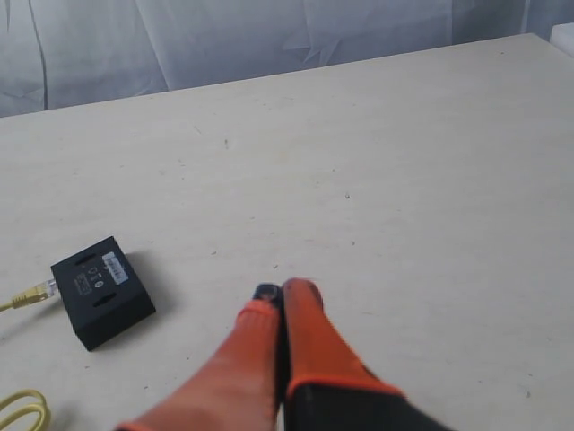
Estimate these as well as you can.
Where does the black network box at (101, 291) sit laterally compared with the fingertips (cm)? Roughly is fine. Reply in plain English.
Something like 13 cm left.

If I wanted my jaws lined up with the plug at (35, 293), how far would I slide sideways (cm)? Roughly is fine. Reply in plain English.
19 cm left, more or less.

Estimate how much forward motion is left before the fingertips draw even with the plug at (35, 293). [cm] Roughly is fine. Reply in plain English.
Still 20 cm.

